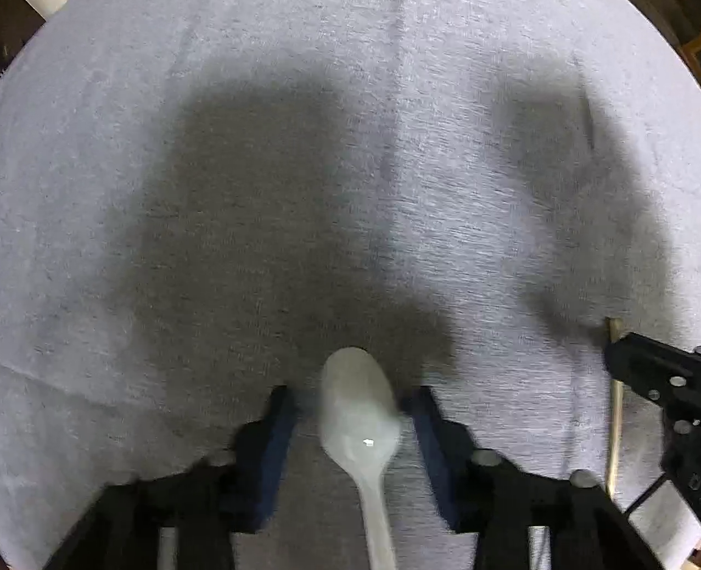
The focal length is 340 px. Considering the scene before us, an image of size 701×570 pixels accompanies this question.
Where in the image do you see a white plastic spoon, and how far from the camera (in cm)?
(362,426), 10.5 cm

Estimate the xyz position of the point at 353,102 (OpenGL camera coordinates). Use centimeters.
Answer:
(0.1, 7.6, -12.5)

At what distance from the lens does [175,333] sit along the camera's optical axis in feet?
0.386

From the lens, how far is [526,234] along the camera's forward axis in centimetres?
12.6

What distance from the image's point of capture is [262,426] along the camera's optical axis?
86 mm

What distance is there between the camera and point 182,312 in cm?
11.8

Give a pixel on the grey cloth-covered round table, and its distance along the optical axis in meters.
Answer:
[296,124], 0.124 meters

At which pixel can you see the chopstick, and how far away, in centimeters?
(615, 426), 12.3 centimeters

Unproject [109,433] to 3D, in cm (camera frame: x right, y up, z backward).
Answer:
(-11.1, -6.6, -11.4)

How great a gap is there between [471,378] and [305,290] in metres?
0.072

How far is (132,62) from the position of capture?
0.406 ft

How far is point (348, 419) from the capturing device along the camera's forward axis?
0.347 feet

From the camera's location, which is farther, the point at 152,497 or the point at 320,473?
the point at 320,473

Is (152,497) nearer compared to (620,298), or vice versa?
(152,497)

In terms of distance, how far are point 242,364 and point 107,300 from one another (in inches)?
2.70

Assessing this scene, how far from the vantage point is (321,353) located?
4.72 inches

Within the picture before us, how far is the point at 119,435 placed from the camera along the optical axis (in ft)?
0.374

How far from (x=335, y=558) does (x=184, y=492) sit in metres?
0.099

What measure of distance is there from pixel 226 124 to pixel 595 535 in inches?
7.00

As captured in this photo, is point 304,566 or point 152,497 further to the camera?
point 304,566
